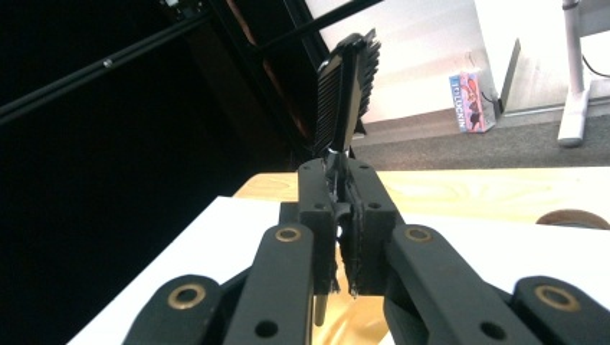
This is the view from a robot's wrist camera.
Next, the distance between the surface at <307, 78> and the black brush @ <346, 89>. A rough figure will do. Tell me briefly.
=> approx 128 centimeters
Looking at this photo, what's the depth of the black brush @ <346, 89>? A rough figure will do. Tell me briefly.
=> Maybe 9 centimeters.
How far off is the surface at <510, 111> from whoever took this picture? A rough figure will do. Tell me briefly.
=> 138 centimeters from the camera.
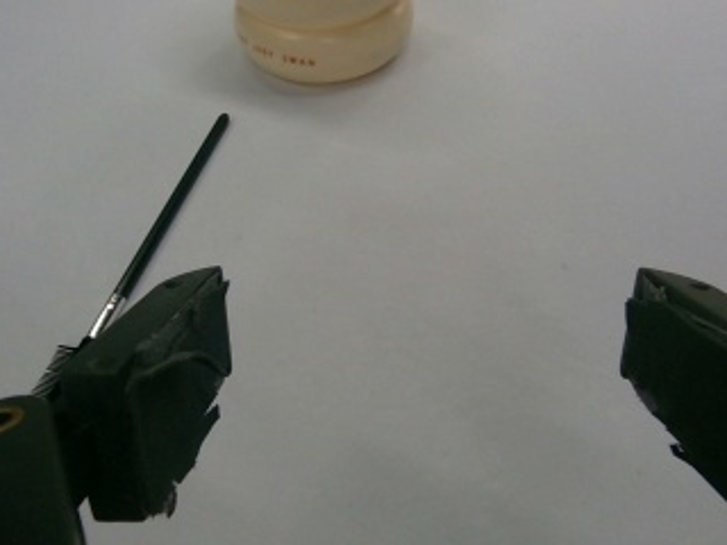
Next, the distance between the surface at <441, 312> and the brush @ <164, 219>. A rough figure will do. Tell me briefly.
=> approx 13 centimeters
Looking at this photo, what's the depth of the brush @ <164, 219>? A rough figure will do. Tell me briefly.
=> Maybe 23 centimeters.
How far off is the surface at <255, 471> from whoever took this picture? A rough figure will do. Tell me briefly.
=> 17 centimeters from the camera.
